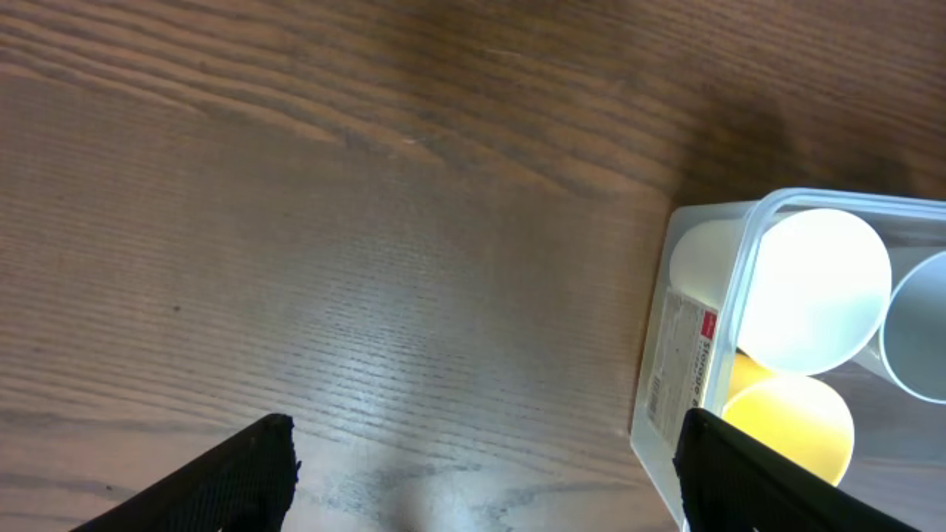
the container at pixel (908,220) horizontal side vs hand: right
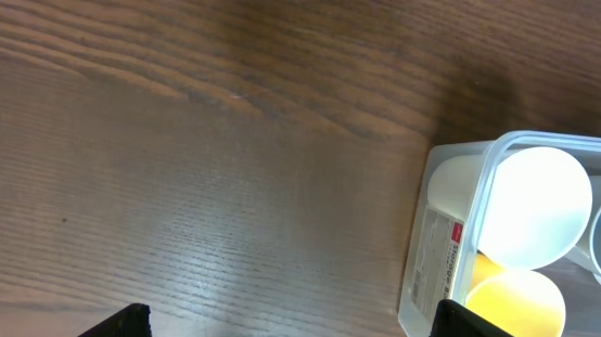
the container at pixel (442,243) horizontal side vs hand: right
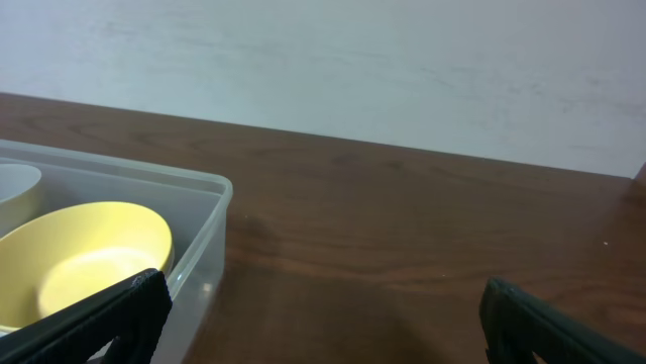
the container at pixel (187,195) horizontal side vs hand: left
